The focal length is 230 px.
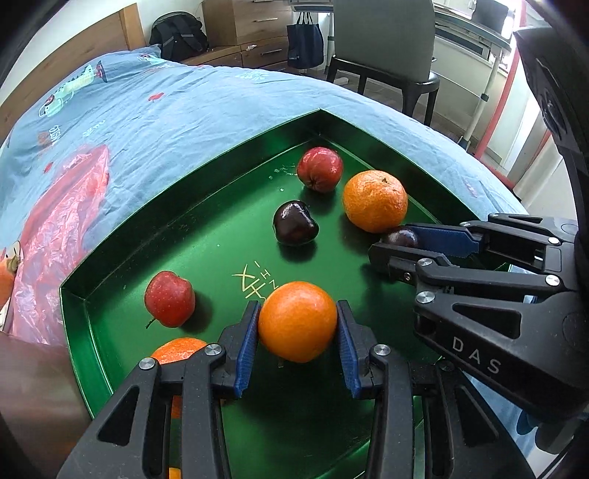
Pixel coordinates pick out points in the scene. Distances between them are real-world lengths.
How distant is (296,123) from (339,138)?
0.044 metres

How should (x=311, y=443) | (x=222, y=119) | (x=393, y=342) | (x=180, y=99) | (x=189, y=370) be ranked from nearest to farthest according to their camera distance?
1. (x=189, y=370)
2. (x=311, y=443)
3. (x=393, y=342)
4. (x=222, y=119)
5. (x=180, y=99)

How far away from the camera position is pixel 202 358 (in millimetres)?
68

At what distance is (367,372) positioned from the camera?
2.58 inches

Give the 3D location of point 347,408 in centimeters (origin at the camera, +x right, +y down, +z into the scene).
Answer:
(3.0, 9.1, 10.3)

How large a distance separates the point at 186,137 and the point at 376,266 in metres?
0.248

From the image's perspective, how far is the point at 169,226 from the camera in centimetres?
16.6

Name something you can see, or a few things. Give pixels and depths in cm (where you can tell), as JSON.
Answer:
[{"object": "dark plum", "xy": [401, 237], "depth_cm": 12.7}, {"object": "big mandarin", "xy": [375, 200], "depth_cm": 13.1}, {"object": "green tray", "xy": [194, 176], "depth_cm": 15.6}, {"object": "pink plastic bag", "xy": [62, 220]}, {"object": "metal container", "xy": [33, 397]}, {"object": "chair", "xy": [383, 40]}]

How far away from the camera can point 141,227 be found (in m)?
0.149

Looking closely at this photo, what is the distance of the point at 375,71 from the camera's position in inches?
24.47

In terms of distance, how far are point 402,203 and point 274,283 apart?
3.84 inches

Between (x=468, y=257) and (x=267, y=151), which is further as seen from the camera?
(x=267, y=151)

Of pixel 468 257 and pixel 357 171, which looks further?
pixel 357 171

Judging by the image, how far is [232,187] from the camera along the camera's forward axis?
182mm

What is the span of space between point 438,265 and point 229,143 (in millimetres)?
214

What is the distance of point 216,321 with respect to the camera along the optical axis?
13.1 cm

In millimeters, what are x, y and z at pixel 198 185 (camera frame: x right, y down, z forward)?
(-78, -50, 165)

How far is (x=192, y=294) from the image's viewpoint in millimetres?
125
